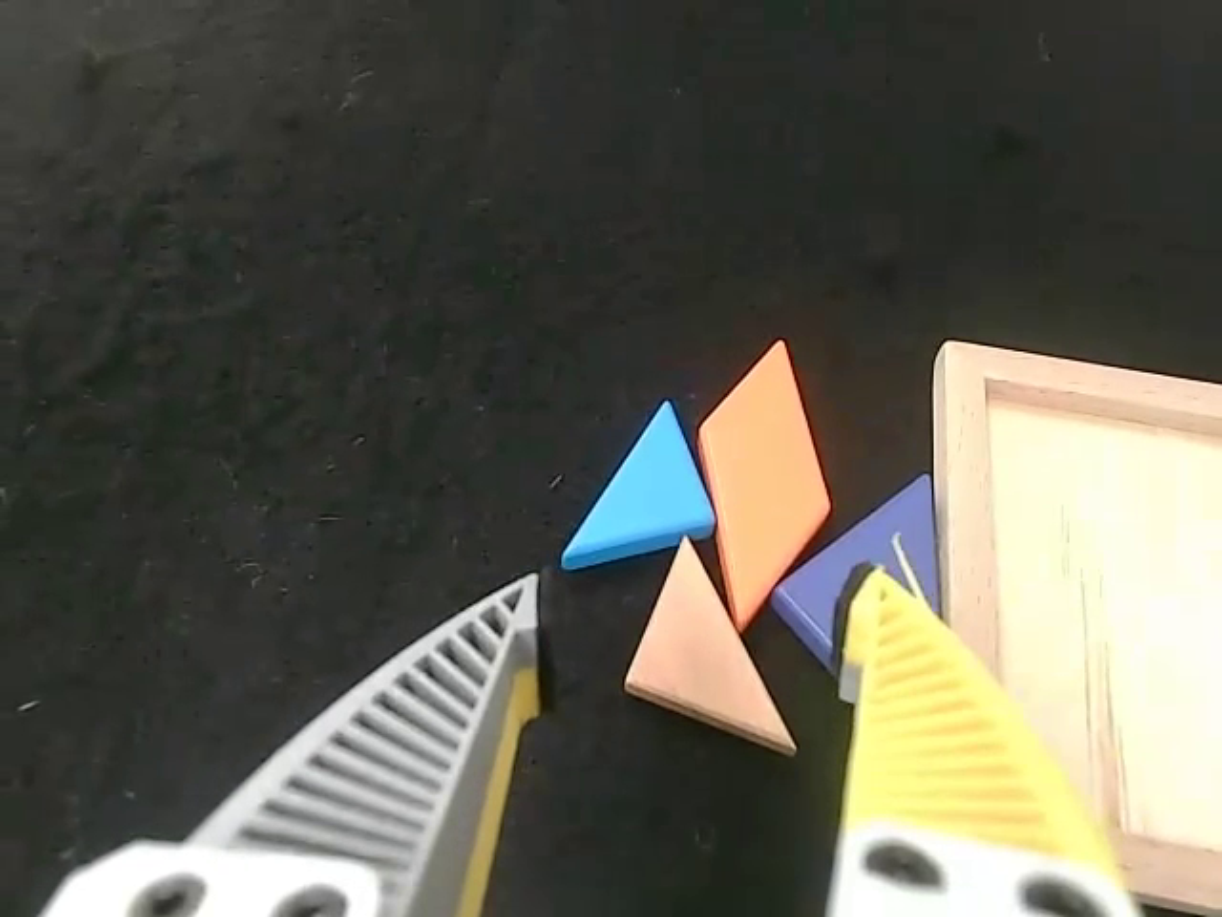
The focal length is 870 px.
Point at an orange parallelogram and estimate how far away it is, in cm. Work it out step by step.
Location: (764, 480)
Opposite edges: (710, 495), (821, 474)
Span in pixels = √((821 - 710)² + (495 - 474)²) = 113 px
Physical span ≈ 2.5 cm
Distance = focal length · physical span / span in pixels = 870 · 2.5 / 113 = 19.2 cm
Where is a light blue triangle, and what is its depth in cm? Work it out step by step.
Location: (640, 505)
Opposite edges: (609, 480), (696, 538)
Span in pixels = √((696 - 609)² + (538 - 480)²) = 105 px
Physical span ≈ 2.3 cm
Distance = focal length · physical span / span in pixels = 870 · 2.3 / 105 = 19.1 cm
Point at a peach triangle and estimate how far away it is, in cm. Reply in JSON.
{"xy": [705, 652], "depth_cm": 17.3}
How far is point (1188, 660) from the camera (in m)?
0.181
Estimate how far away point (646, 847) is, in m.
0.162
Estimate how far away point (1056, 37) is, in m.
0.287
